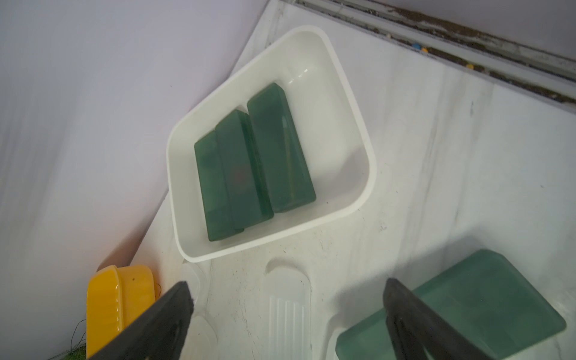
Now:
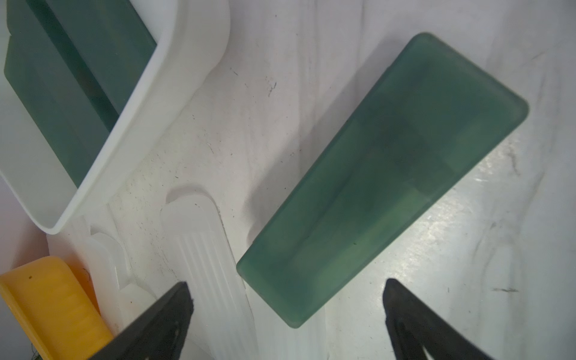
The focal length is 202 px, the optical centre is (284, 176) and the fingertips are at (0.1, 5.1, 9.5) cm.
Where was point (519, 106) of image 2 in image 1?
[561, 321]
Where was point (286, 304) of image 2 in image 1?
out of view
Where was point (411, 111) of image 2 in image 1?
[486, 293]
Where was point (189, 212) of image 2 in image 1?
[293, 284]
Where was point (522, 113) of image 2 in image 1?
[562, 325]
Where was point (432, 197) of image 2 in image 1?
[498, 355]
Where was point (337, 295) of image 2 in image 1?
out of view
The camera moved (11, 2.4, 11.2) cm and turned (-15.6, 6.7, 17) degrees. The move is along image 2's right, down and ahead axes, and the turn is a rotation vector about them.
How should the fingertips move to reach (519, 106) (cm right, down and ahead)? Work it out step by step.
In image 1: (561, 321)
Lens distortion: small, but non-square pixels can throw off triangulation
Depth by eye ≈ 9.9 cm
Right of the camera ≈ 11.6 cm
Down from the camera ≈ -3.2 cm
Offset = (right, down, depth) − fingertips = (11.6, -3.2, 9.9) − (0.1, 5.1, 9.5) = (11.5, -8.3, 0.4) cm
Between the fingers? no
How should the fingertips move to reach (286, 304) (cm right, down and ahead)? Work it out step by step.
In image 1: out of view, so can't triangulate
Depth by eye ≈ 16.2 cm
Right of the camera ≈ 0.1 cm
Down from the camera ≈ 9.6 cm
Offset = (right, down, depth) − fingertips = (0.1, 9.6, 16.2) − (0.1, 5.1, 9.5) = (0.0, 4.5, 6.7) cm
Between the fingers? no
